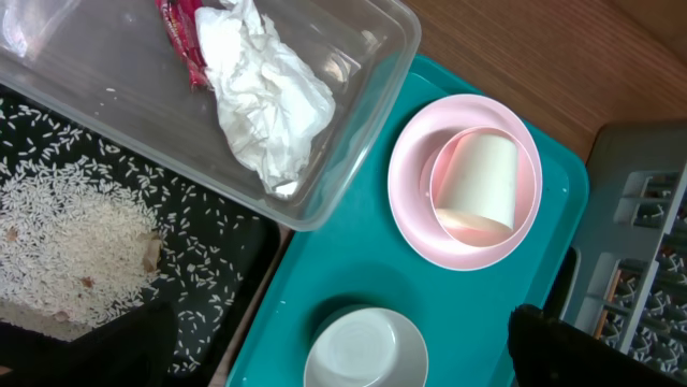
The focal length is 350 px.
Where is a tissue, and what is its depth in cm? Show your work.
Position in the image: (275, 101)
Opposite edges: (219, 123), (297, 57)
Span in the image = sqrt((297 - 219)^2 + (123 - 57)^2) = 102 px
Actual span: about 8.6 cm
Distance = focal length * actual span / span in the image = 350 * 8.6 / 102 = 29.5 cm
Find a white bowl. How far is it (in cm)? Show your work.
Position in the image: (368, 350)
Opposite edges: (312, 347), (425, 347)
Span in the image = 425 - 312 = 113 px
Actual span: about 11.5 cm
Distance = focal length * actual span / span in the image = 350 * 11.5 / 113 = 35.6 cm
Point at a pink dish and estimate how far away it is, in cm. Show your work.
Position in the image: (462, 112)
Opposite edges: (464, 95), (464, 270)
Span in the image = 270 - 95 = 175 px
Actual span: about 18.8 cm
Distance = focal length * actual span / span in the image = 350 * 18.8 / 175 = 37.6 cm
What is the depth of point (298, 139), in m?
0.314
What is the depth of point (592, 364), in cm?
6.5
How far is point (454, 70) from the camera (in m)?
0.384
